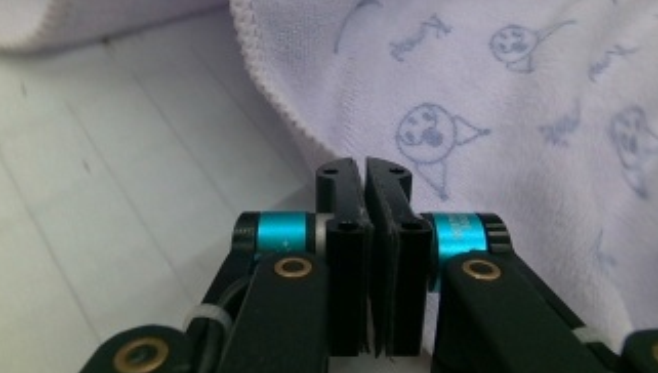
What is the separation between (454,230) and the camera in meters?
0.08

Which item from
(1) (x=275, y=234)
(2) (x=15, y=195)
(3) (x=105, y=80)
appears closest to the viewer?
(1) (x=275, y=234)

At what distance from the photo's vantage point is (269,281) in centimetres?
6.7

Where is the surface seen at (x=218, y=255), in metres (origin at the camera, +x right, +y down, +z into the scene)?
(-0.027, 0.016, 0.106)

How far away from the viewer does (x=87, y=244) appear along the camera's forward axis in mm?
102

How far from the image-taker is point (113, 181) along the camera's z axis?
0.11m

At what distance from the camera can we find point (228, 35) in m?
0.14

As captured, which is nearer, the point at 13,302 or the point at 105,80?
the point at 13,302

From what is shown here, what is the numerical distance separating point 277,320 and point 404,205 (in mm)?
34

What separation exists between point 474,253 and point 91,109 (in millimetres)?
105

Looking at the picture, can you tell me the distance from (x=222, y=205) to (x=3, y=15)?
0.308 ft

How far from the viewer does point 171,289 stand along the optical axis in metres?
0.10

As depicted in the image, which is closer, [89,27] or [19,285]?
[19,285]

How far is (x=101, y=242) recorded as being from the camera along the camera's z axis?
0.337 ft

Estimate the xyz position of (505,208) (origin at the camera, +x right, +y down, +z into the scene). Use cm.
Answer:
(4.1, 0.5, 10.6)

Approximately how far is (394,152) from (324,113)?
2.1 cm

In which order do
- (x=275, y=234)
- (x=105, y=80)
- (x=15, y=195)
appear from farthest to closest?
(x=105, y=80)
(x=15, y=195)
(x=275, y=234)

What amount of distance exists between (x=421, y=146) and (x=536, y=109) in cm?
3.8

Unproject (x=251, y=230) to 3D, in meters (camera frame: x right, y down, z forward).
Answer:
(-0.014, 0.008, 0.081)

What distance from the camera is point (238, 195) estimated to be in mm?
115

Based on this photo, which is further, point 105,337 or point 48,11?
point 48,11

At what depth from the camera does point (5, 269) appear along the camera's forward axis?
0.316 feet
